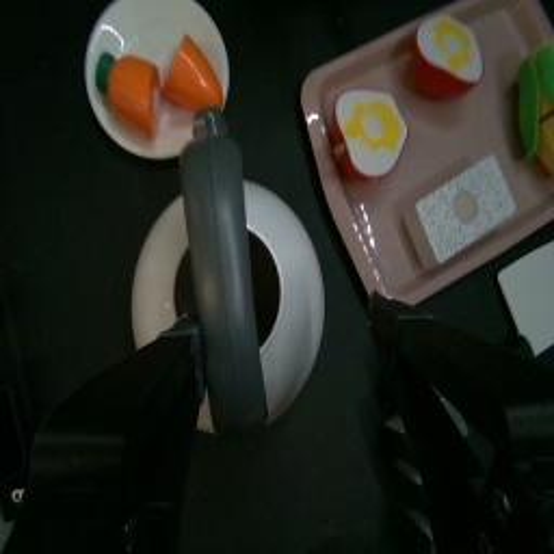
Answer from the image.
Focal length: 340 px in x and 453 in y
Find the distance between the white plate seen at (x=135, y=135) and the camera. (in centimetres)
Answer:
29.5
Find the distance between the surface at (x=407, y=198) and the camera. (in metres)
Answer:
0.321
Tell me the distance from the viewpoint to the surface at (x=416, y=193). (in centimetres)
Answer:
32.2
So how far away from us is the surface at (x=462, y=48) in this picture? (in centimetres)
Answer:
31.2
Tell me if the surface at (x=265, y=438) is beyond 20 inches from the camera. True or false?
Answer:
False
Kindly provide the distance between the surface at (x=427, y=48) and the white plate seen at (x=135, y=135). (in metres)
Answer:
0.270
